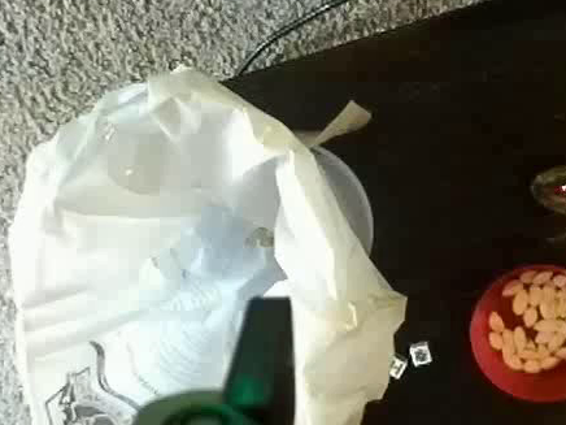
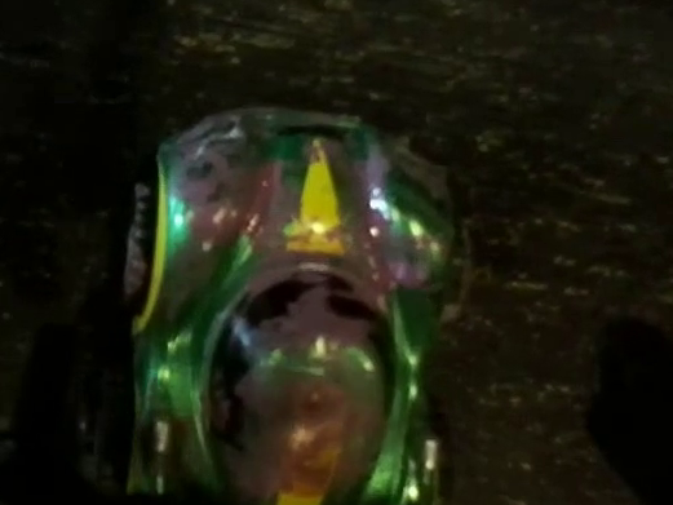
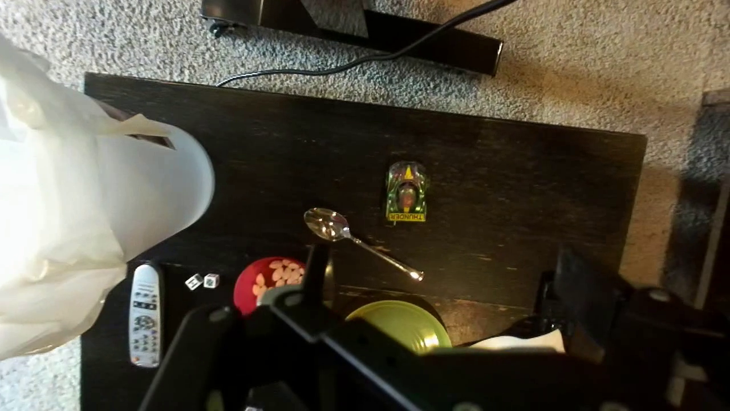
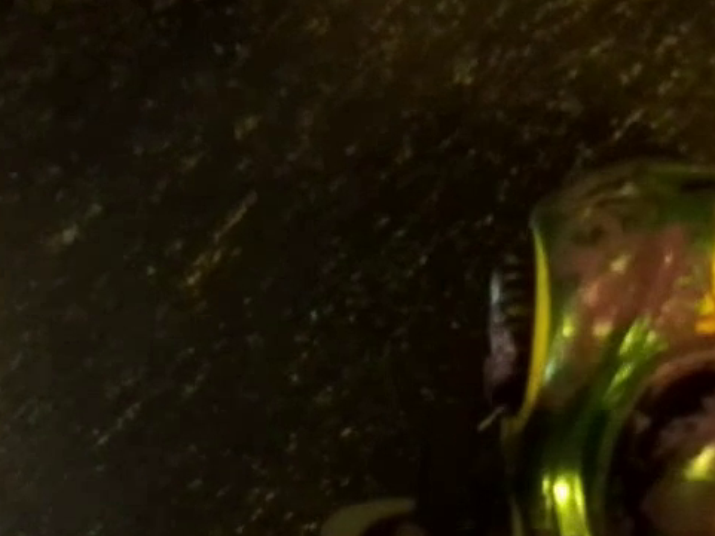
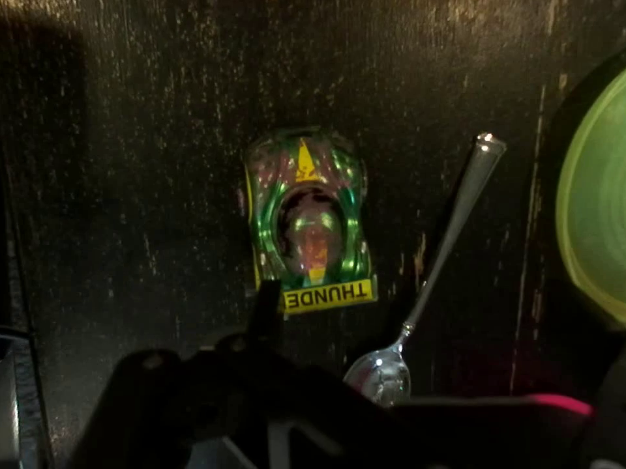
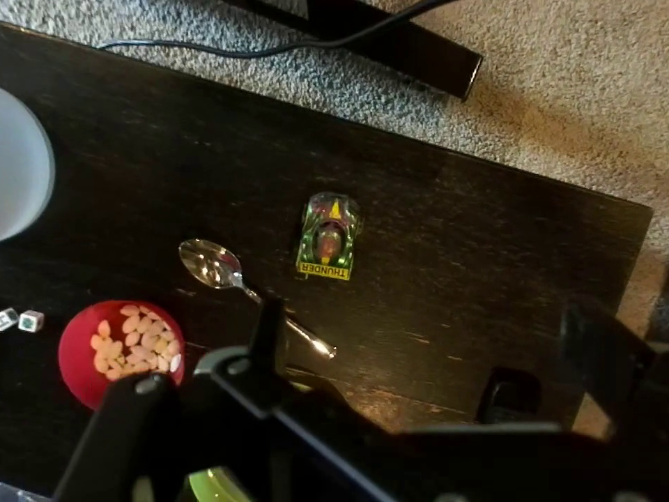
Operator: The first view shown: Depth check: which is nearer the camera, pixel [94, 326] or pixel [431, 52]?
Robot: Pixel [94, 326].
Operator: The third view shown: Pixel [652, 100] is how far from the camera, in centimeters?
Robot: Approximately 93.3 cm.
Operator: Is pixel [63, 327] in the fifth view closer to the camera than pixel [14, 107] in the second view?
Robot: No.
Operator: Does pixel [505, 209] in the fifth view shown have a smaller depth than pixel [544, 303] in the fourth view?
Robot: No.
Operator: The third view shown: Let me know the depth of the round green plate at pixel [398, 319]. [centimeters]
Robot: Approximately 62.8 cm.
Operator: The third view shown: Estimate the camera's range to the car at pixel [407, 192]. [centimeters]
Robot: Approximately 55.6 cm.
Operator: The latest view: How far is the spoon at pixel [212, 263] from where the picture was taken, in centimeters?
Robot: Approximately 51.1 cm.
